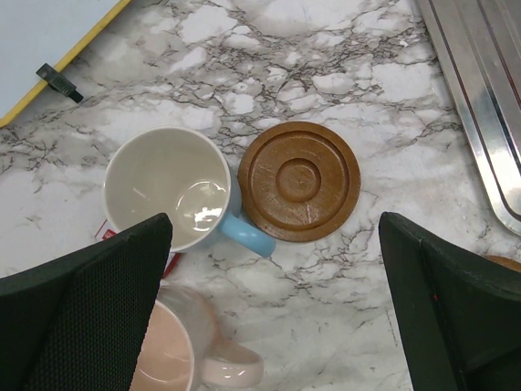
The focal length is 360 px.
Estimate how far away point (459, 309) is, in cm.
8.1
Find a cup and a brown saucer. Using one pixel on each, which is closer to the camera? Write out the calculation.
Cup: at (171, 171), depth ~ 28.9 cm
Brown saucer: at (298, 171), depth ~ 32.4 cm
Depths: 28.9 < 32.4
Answer: cup
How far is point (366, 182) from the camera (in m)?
0.327
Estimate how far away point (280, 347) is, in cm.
29.9
